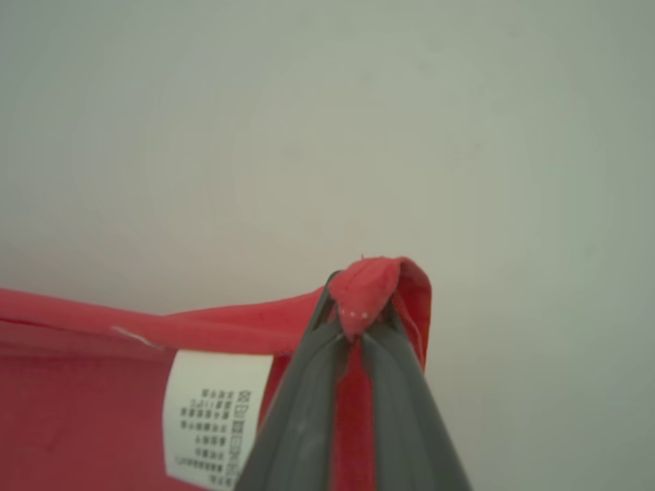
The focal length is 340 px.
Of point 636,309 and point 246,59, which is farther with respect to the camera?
point 246,59

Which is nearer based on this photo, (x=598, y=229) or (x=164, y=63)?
(x=598, y=229)

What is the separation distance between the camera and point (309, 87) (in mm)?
264

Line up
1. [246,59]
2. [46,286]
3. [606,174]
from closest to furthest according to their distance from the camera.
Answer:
[606,174] → [246,59] → [46,286]

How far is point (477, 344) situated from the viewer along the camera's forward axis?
0.699 feet

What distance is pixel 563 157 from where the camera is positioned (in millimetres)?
191

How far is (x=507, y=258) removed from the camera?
20.3cm

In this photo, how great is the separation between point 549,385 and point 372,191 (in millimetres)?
181

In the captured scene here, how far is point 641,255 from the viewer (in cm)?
18.5

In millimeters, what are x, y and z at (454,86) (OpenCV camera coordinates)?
(85, -106, 222)

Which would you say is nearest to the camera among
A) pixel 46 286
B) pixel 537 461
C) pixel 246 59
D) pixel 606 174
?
pixel 606 174

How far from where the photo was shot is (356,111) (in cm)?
24.7

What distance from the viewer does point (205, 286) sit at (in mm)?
257

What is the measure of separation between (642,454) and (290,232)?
30.3 centimetres

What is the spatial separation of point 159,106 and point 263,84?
8.9 cm

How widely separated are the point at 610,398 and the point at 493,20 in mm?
268

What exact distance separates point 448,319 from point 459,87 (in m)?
0.155

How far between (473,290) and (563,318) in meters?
0.062

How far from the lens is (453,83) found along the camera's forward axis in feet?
0.734

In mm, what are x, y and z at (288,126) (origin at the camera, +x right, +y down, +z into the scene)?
(-28, -90, 265)

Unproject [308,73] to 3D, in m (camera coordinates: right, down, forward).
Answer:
(-0.014, -0.130, 0.265)

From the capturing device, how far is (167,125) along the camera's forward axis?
0.294 m

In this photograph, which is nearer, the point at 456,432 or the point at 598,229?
the point at 598,229
